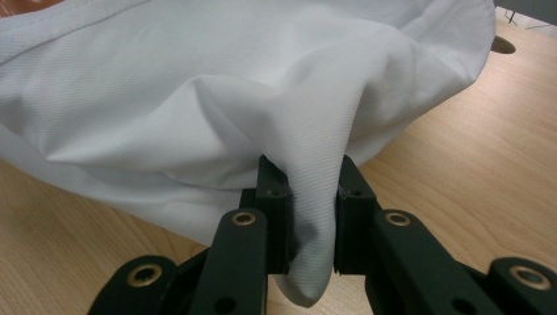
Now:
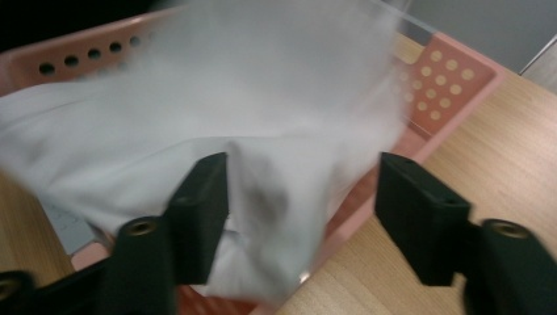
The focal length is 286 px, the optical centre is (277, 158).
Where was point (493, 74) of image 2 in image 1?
out of view
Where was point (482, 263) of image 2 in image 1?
on the gripper
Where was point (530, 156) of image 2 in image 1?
out of view
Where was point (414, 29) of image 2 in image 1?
out of view
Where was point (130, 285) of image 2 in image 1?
on the gripper
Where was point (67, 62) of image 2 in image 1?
out of view
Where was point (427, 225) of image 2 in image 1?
on the gripper
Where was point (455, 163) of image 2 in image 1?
out of view
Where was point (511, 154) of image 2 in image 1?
out of view
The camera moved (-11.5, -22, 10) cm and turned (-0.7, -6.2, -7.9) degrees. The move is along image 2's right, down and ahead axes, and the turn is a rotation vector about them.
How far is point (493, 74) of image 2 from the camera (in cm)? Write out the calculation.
Same point in image 1: out of view, so can't triangulate
Depth by eye ≈ 22.0 cm
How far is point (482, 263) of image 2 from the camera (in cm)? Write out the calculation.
Same point in image 1: it moves with the camera, so can't triangulate
Depth by eye ≈ 6.2 cm
